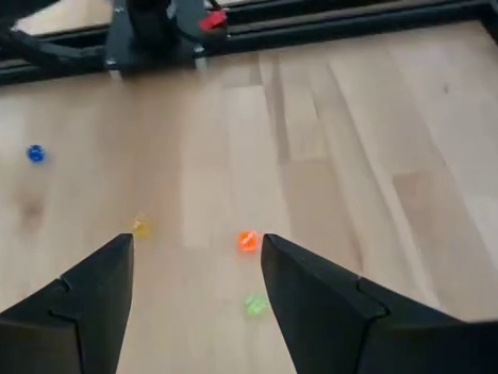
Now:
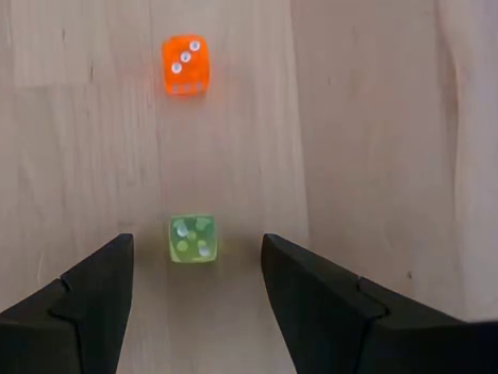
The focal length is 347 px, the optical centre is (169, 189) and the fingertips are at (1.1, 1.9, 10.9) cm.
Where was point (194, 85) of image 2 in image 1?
[250, 249]
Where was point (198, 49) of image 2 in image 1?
[251, 236]
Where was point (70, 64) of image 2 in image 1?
[203, 238]
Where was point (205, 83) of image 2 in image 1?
[255, 248]
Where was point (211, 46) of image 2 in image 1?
[256, 235]
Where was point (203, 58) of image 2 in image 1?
[253, 239]
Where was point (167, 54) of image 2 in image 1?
[240, 237]
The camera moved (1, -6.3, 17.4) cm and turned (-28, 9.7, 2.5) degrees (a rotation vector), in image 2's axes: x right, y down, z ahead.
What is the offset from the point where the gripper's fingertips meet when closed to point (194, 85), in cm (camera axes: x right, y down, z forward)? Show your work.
Same point in image 1: (250, 249)
Lens distortion: small, but there's too little parallax to triangulate reliably
Depth by eye ≈ 10.6 cm
Right of the camera = (x - centre x) × depth / focal length = (194 - 169) × 10.6 / 347 = 0.8 cm
Down from the camera = (y - centre y) × depth / focal length = (85 - 189) × 10.6 / 347 = -3.2 cm
From the fingertips = (right, down, depth) - fingertips = (0.8, -3.2, 10.6) - (1.1, 1.9, 10.9) = (-0.3, -5.1, -0.3) cm
Is that point where the fingertips would close? no
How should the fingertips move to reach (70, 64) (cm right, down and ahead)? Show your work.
Same point in image 1: (203, 238)
Lens distortion: small
Without the rotation = (203, 238) rotated by (28, -9.7, -2.5) degrees = (141, 62)
Shift in x = 141 - 70 = 71 px
Pixels from centre = 141 - 169 = -28 px
Depth = (focal length × move right - pixels from centre × move ahead) / shift = (347 × 1 - (-28) × 17.4) / 71 = (347 - (-487.2)) / 71 = 834.2 / 71 = 11.7 cm
Right of the camera = (x - centre x) × depth / focal length = (70 - 169) × 11.7 / 347 = -3.3 cm
Down from the camera = (y - centre y) × depth / focal length = (64 - 189) × 11.7 / 347 = -4.2 cm
From the fingertips = (right, down, depth) - fingertips = (-3.3, -4.2, 11.7) - (1.1, 1.9, 10.9) = (-4.4, -6.1, 0.8) cm
Is that point where the fingertips would close? no
